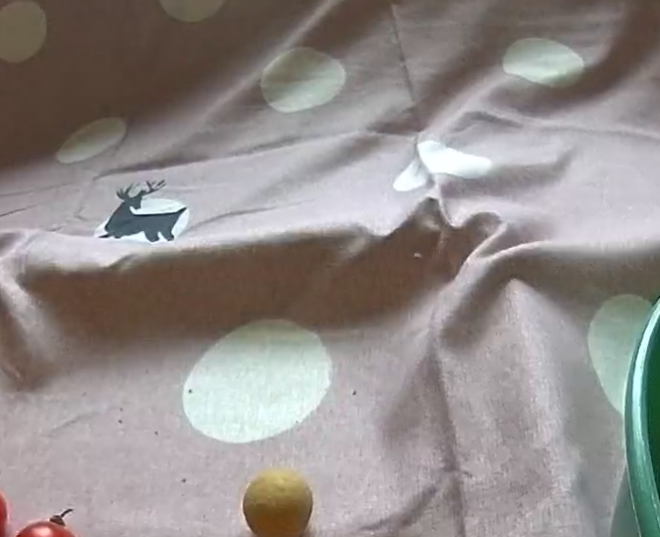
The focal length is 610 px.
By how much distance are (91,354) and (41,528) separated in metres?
0.120

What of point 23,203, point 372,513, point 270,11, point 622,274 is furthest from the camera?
point 270,11

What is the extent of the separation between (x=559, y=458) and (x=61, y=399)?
23.3cm

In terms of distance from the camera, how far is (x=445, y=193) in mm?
317

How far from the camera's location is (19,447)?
0.848ft

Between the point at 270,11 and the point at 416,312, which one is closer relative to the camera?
the point at 416,312

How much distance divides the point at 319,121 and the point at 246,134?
5.7 cm

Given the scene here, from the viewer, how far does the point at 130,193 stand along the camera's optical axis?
43.9 centimetres

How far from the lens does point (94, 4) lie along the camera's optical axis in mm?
554

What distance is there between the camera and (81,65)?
0.564m

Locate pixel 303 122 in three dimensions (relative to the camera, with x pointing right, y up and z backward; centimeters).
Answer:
(-1.6, 11.4, -46.9)

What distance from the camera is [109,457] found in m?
0.249

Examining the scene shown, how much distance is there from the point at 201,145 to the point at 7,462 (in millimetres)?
295

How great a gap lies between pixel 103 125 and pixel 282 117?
0.614ft

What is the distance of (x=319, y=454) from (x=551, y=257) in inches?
5.51

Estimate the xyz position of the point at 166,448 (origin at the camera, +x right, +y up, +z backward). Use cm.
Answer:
(-7.0, -7.7, -25.0)

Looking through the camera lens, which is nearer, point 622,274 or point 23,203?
point 622,274

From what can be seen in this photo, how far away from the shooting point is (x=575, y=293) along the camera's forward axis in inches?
10.60

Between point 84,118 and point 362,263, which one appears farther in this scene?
point 84,118

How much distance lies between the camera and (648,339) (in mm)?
163

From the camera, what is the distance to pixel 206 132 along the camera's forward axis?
481 millimetres

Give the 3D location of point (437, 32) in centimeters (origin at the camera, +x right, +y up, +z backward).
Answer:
(9.9, 20.7, -50.2)

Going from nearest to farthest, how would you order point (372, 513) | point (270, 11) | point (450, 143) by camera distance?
1. point (372, 513)
2. point (450, 143)
3. point (270, 11)
